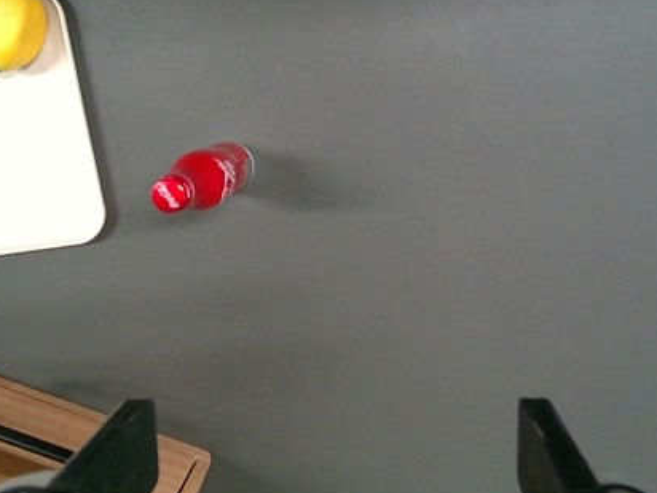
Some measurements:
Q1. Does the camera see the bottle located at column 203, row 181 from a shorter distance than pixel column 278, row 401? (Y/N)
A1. Y

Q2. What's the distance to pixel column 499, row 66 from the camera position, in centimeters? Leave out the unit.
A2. 60.4

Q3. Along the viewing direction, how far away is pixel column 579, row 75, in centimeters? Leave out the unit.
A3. 60.0

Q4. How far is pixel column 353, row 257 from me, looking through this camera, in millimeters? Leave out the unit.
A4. 662

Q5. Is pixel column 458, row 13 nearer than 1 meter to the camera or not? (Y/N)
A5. Y

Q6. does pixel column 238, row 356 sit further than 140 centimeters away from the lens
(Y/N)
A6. N

